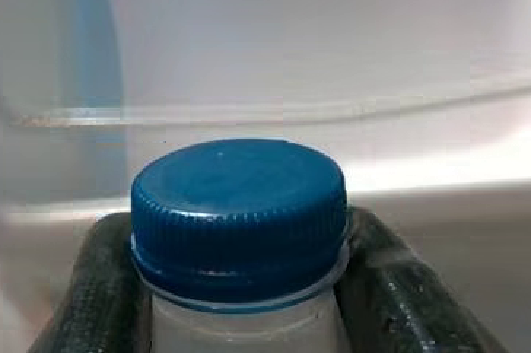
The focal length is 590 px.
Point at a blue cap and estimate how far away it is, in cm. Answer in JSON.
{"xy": [239, 220], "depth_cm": 6.9}
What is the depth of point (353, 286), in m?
0.08
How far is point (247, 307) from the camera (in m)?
0.07
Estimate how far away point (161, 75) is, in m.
0.19
